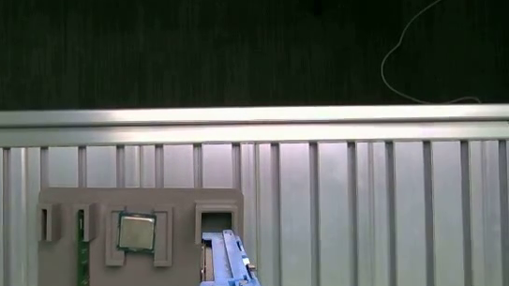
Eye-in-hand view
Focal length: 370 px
Is the breadth of the processor chip at column 137, row 227 smaller than 1.5 cm?
No
